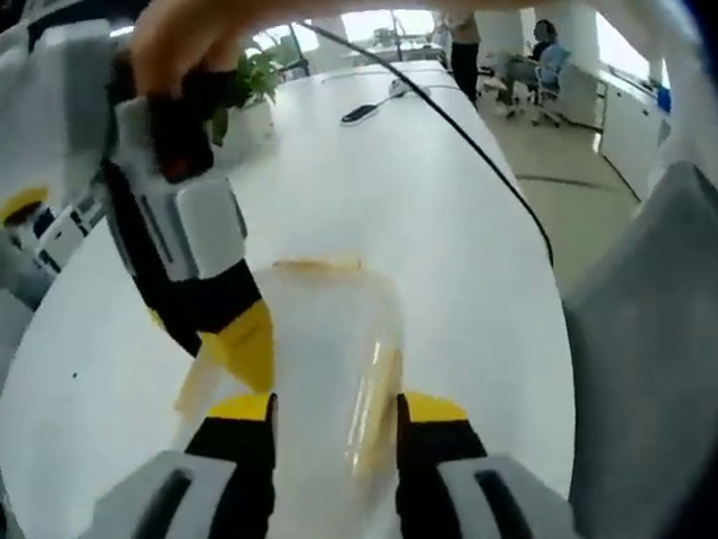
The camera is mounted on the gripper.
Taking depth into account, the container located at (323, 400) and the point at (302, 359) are 0.042 metres apart.
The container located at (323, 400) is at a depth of 0.190 metres.
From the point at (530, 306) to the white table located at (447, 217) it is 0.139 metres.
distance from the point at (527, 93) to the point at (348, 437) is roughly 3.713 metres
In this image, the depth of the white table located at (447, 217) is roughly 0.300 metres.
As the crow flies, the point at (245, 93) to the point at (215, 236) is 0.585 metres.
